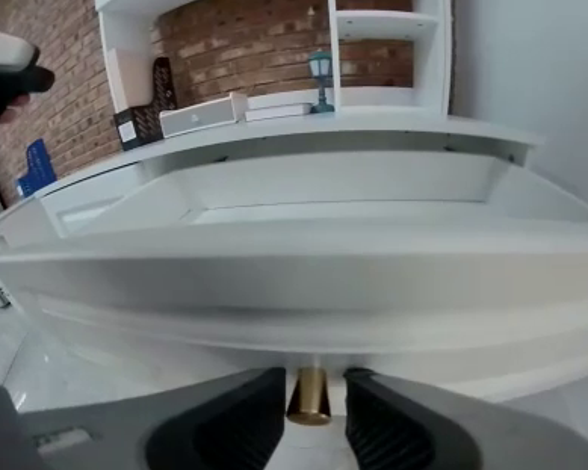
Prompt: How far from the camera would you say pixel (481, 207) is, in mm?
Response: 282

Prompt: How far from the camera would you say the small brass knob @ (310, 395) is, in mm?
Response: 86

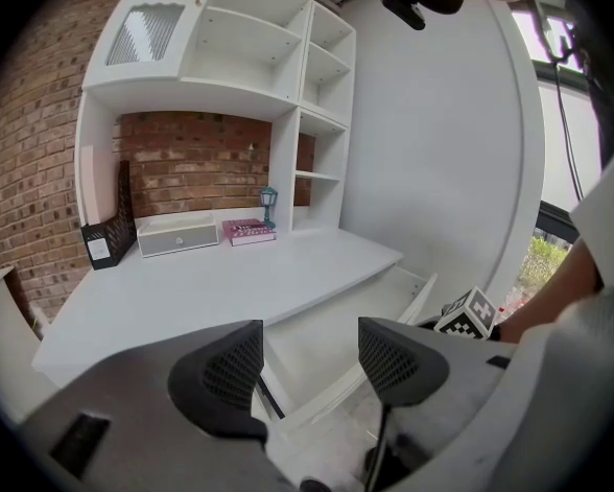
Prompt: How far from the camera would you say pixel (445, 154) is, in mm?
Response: 466

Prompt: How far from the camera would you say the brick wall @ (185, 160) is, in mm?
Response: 538

